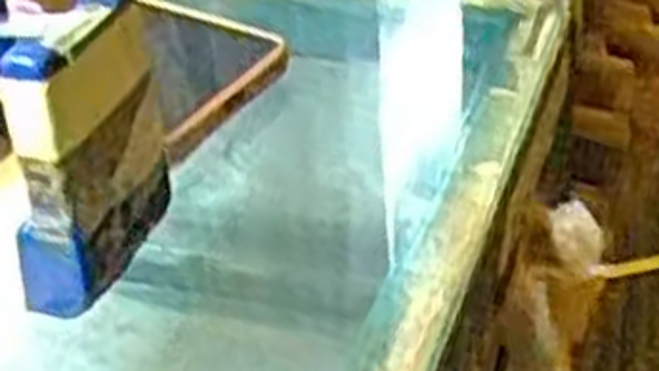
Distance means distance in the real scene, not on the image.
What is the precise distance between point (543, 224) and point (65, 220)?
0.157 metres

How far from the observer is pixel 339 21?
55.1 cm

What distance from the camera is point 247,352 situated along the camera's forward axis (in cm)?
61.2

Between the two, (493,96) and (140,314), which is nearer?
(493,96)

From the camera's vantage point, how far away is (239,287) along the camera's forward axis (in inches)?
25.67

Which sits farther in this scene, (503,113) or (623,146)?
(623,146)

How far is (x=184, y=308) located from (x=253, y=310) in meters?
0.031

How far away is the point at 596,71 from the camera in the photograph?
3.178 feet

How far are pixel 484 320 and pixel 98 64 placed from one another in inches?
5.73

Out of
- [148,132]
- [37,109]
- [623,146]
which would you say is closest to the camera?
[37,109]

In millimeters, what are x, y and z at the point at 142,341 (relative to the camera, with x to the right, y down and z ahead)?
(-83, 69, 620)

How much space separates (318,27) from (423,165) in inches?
3.44

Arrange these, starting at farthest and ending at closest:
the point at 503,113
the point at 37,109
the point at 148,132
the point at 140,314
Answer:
the point at 140,314 → the point at 503,113 → the point at 148,132 → the point at 37,109

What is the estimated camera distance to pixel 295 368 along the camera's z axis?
1.980 ft

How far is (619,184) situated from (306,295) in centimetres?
44.8

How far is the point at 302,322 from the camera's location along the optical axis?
630mm

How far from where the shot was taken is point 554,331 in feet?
1.370

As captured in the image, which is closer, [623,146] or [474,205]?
[474,205]

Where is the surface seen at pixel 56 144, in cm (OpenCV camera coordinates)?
(-6.5, -1.0, 33.8)

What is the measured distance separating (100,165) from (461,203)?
111mm

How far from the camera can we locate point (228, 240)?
0.653 metres

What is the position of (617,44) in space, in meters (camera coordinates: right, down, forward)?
(0.226, -0.110, 1.075)

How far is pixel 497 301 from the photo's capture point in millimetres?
420
